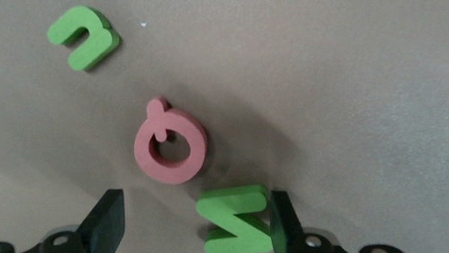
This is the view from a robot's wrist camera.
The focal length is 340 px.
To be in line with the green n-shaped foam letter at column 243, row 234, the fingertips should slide 0.9 in to the right.
